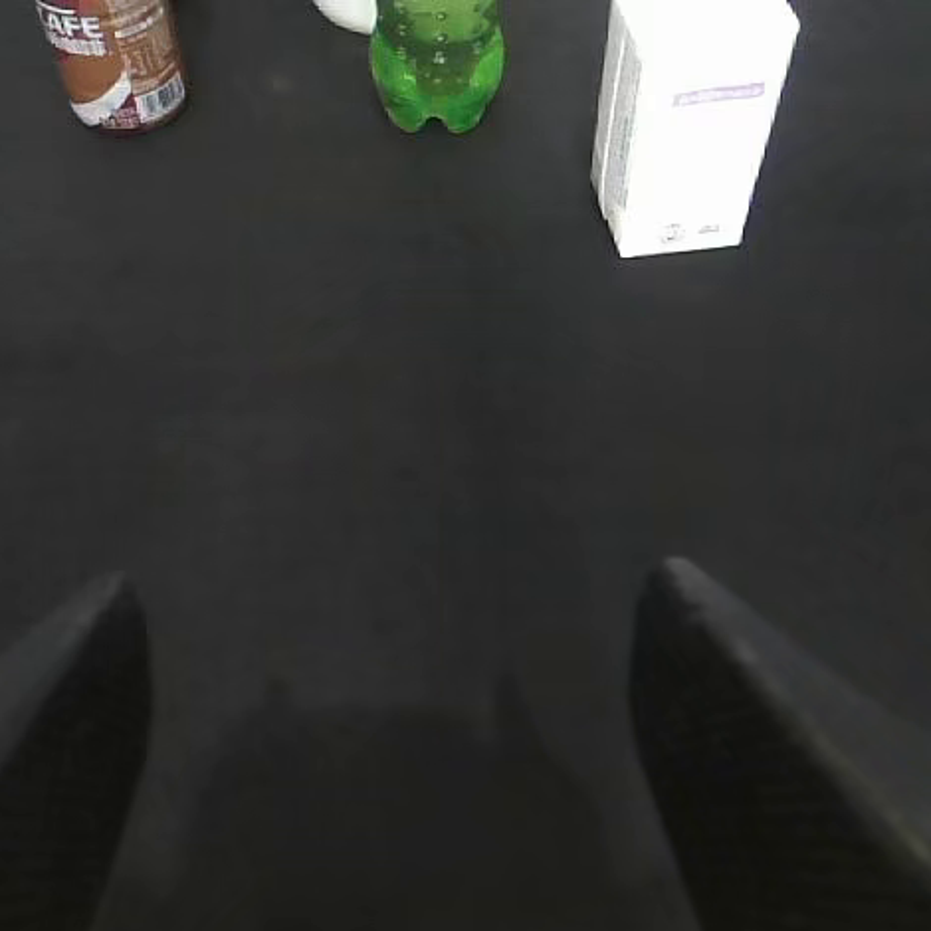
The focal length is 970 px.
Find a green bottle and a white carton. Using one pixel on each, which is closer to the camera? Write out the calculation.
Green bottle: at (438, 60), depth ≈ 39.6 cm
White carton: at (696, 119), depth ≈ 32.8 cm
Compare the depths: 32.8 < 39.6
Answer: white carton
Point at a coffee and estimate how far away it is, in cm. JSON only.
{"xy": [113, 60], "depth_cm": 41.1}
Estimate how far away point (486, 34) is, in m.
0.40
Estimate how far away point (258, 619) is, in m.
0.30
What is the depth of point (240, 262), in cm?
38.7
